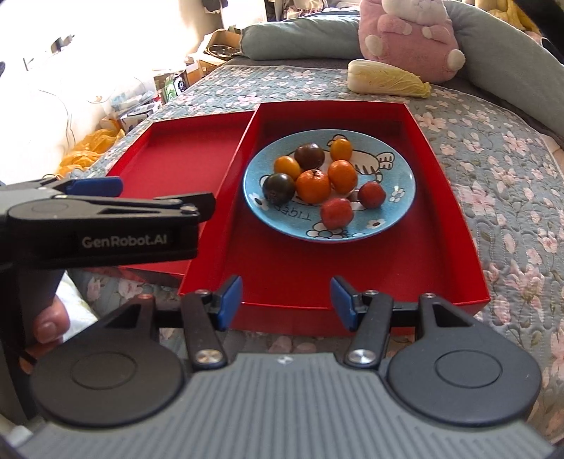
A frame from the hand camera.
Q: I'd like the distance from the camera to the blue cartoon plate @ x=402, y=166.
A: 30.2 cm
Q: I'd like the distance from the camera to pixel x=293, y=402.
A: 4.3 cm
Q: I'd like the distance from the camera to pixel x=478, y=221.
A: 26.7 cm
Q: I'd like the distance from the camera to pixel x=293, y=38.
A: 72.8 cm
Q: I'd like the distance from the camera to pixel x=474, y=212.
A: 27.8 cm
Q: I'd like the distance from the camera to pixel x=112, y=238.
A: 8.2 cm
